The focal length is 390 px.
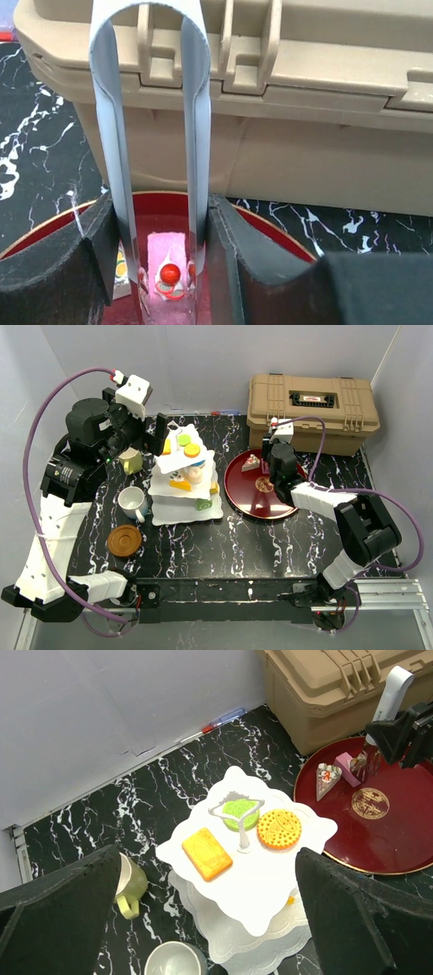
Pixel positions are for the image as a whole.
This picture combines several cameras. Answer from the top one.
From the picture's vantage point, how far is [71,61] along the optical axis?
0.558 ft

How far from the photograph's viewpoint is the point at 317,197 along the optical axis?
0.330 metres

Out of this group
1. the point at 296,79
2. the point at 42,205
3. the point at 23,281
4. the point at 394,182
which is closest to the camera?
the point at 23,281

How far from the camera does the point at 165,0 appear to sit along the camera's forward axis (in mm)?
79

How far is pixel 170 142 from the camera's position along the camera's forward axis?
25.7 centimetres

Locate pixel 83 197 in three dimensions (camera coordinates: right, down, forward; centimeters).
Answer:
(-11.8, 3.1, 33.3)

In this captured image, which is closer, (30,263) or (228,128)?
(30,263)

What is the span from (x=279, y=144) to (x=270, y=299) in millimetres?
217

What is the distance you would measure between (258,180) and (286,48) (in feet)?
0.461

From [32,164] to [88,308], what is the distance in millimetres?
293

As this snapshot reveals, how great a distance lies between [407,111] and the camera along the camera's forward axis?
0.195 m

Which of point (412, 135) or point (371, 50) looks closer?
point (371, 50)

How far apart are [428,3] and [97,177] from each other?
10.85 inches

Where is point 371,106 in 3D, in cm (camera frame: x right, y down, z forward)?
(7.3, -2.7, 19.1)

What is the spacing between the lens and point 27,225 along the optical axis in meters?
0.314

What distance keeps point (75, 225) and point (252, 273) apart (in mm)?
55

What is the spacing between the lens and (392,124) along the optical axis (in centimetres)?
20.3

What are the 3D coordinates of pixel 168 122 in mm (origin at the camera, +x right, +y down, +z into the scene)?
(-30, -25, 237)

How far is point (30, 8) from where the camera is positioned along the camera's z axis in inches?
7.05

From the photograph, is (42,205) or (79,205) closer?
(79,205)

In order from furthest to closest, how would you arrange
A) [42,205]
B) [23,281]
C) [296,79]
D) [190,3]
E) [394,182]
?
[42,205] > [394,182] > [296,79] > [190,3] > [23,281]

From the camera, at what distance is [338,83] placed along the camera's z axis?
0.178m

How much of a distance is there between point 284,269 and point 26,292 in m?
0.045
